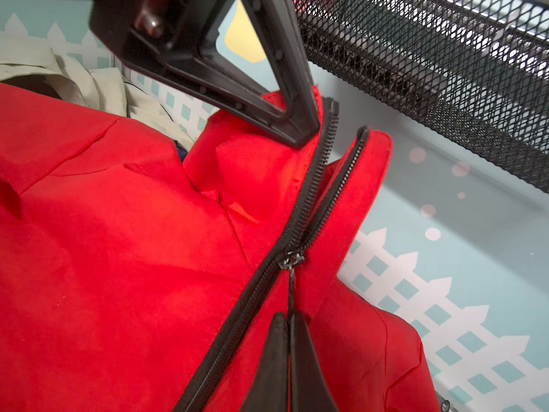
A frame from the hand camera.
What depth does the camera see pixel (487, 223) at? Use a full sentence.
In this image, the depth of pixel (487, 223) is roughly 30.9 centimeters.
What depth does the camera see the zipper at (316, 185) at? Use a full sentence.
Seen from the camera, the zipper at (316, 185) lies at a depth of 9.9 centimeters.
From where the camera sits, does the slider at (290, 262) lie nearer than pixel (523, 306)? (yes/no)
yes
What distance separates pixel (424, 179) from the camera? Use a full sentence.
From the lens, pixel (424, 179) is about 33.7 centimeters away.
Compute the depth of pixel (529, 396) in camera coordinates. Use a full sentence.
The image puts pixel (529, 396) at a depth of 34.2 centimeters.
